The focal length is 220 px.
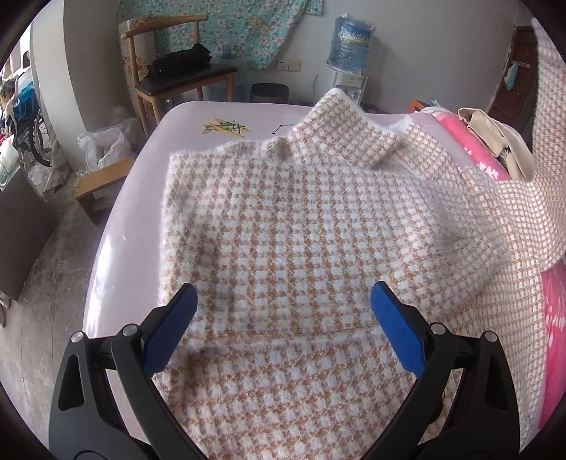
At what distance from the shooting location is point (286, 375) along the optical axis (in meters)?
0.12

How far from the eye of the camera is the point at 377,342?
0.13 m

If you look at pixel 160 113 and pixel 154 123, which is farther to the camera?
pixel 154 123

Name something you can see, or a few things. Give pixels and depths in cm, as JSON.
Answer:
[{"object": "houndstooth sweater", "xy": [283, 226], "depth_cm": 17.2}, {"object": "pale pink table", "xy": [141, 197], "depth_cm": 19.3}]

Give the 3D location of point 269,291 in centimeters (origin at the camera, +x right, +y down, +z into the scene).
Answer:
(-1.0, 4.4, 14.4)

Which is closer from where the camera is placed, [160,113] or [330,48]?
[160,113]

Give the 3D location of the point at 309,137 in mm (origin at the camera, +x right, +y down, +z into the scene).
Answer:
(29, -105, 242)

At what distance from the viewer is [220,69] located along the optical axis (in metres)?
0.72

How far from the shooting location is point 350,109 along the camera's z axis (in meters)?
0.26

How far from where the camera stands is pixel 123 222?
0.17 m

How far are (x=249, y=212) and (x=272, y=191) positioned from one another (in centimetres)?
2.9

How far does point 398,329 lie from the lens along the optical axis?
75mm

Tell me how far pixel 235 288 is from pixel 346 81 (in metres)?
1.48

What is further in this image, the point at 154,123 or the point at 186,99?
the point at 186,99

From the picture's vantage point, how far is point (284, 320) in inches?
5.05

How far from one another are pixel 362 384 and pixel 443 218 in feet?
0.60

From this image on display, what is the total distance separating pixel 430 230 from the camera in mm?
172

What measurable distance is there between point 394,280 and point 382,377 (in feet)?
0.25
